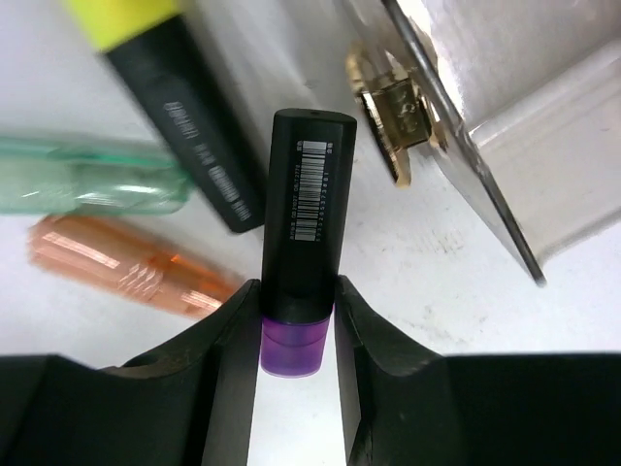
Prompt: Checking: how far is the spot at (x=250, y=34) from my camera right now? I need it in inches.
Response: 4.7 in.

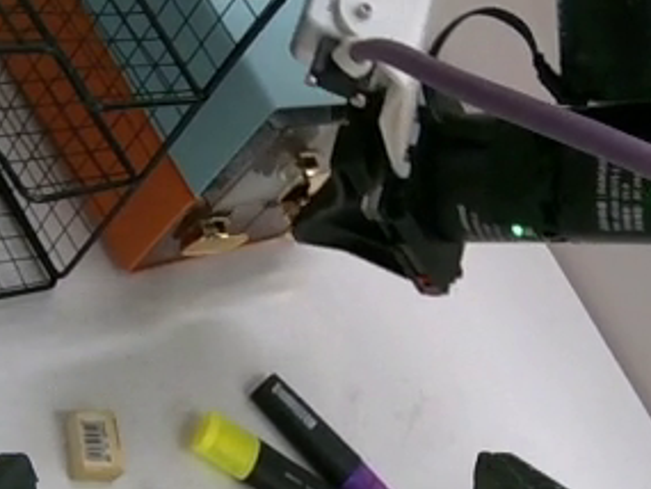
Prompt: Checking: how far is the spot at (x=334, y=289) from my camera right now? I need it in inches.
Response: 24.1 in.

